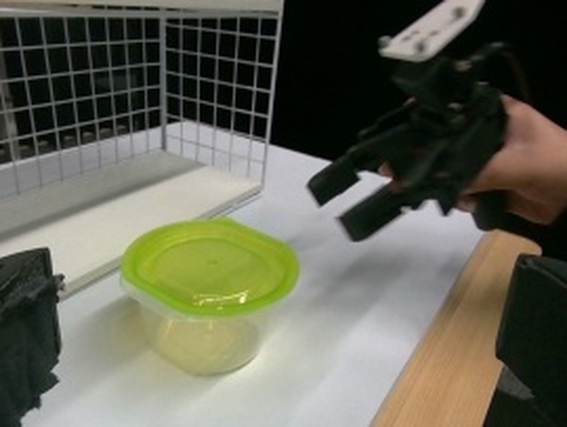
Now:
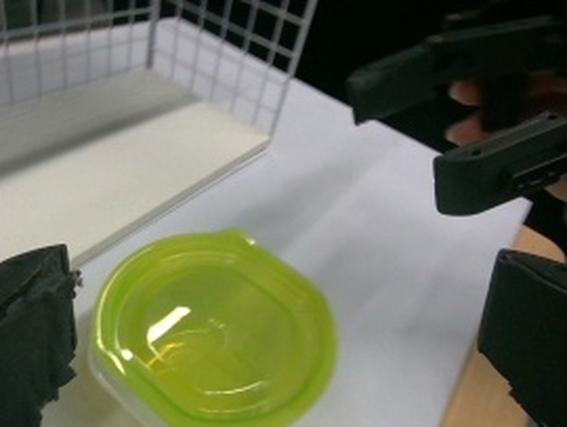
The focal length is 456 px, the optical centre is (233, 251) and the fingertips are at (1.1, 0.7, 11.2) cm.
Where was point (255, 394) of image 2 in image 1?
[238, 297]
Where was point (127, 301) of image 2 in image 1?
[142, 257]
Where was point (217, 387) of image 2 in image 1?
[212, 296]
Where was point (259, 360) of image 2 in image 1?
[241, 281]
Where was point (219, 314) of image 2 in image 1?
[211, 262]
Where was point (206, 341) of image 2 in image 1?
[204, 275]
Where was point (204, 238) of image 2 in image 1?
[199, 222]
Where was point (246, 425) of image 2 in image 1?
[234, 308]
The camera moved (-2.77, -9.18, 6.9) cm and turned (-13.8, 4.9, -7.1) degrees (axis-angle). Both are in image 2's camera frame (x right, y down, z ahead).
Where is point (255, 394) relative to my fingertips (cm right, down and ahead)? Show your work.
Match in image 1: (238, 297)
Lens distortion: small
With the camera's turn undone = (238, 297) rotated by (13.8, -4.9, 7.1) degrees = (200, 185)
Shift in y = 185 - 394 = -209 px
Pixels from centre = 185 - 251 = -66 px
Depth = (focal length · move down - pixels from centre · move ahead) / shift = (456 · (-9.18) - (-66) · 6.9) / (-209) = (-4186.08 - (-455.4)) / (-209) = -3730.68 / (-209) = 17.9 cm
Right of the camera = (x - centre x) · depth / focal length = (255 - 233) · 17.9 / 456 = 0.9 cm
Down from the camera = (y - centre y) · depth / focal length = (394 - 251) · 17.9 / 456 = 5.6 cm
Offset = (right, down, depth) - fingertips = (0.9, 5.6, 17.9) - (1.1, 0.7, 11.2) = (-0.2, 4.9, 6.7) cm
If I closed now, would that point be between the fingertips? no
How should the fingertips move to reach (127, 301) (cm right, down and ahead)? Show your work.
Match in image 1: (142, 257)
Lens distortion: small
With the camera's turn undone = (142, 257) rotated by (13.8, -4.9, 7.1) degrees = (104, 130)
Shift in y = 130 - 301 = -171 px
Pixels from centre = 130 - 251 = -121 px
Depth = (focal length · move down - pixels from centre · move ahead) / shift = (456 · (-9.18) - (-121) · 6.9) / (-171) = (-4186.08 - (-834.9)) / (-171) = -3351.18 / (-171) = 19.6 cm
Right of the camera = (x - centre x) · depth / focal length = (127 - 233) · 19.6 / 456 = -4.6 cm
Down from the camera = (y - centre y) · depth / focal length = (301 - 251) · 19.6 / 456 = 2.1 cm
Offset = (right, down, depth) - fingertips = (-4.6, 2.1, 19.6) - (1.1, 0.7, 11.2) = (-5.7, 1.4, 8.4) cm
If I closed now, would that point be between the fingertips? no
